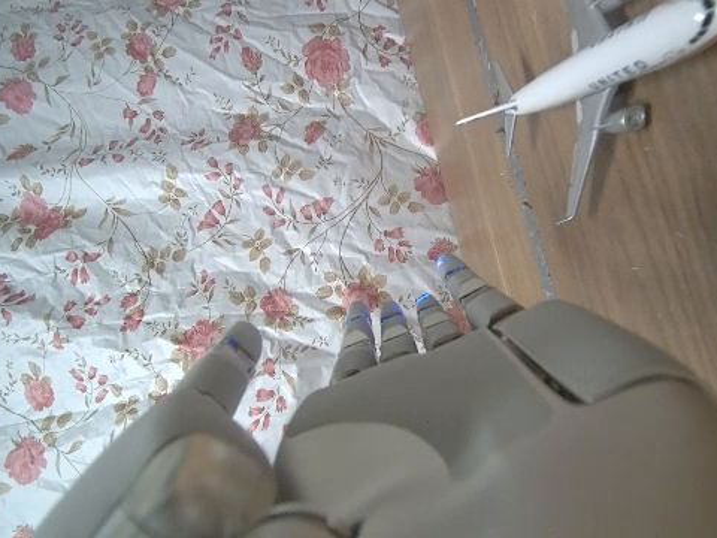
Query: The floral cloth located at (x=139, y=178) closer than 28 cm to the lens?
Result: No.
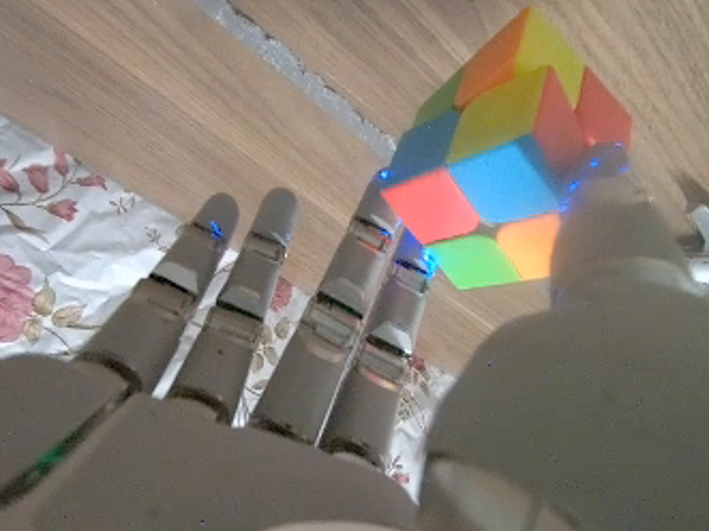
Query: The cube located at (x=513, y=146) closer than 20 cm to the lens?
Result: Yes.
